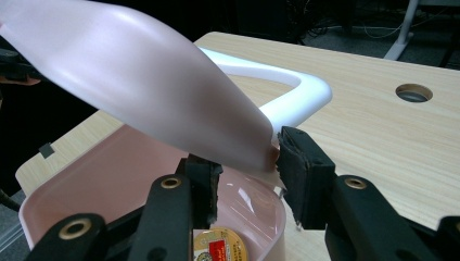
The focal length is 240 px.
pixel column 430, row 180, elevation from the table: 0.0 cm
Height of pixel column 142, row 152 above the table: 8.1 cm
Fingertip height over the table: 20.9 cm
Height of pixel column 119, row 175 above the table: 7.6 cm
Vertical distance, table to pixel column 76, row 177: 11.3 cm
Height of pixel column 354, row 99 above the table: 0.0 cm
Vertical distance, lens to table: 29.4 cm
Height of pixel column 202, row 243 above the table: 2.8 cm
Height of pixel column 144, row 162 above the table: 6.6 cm
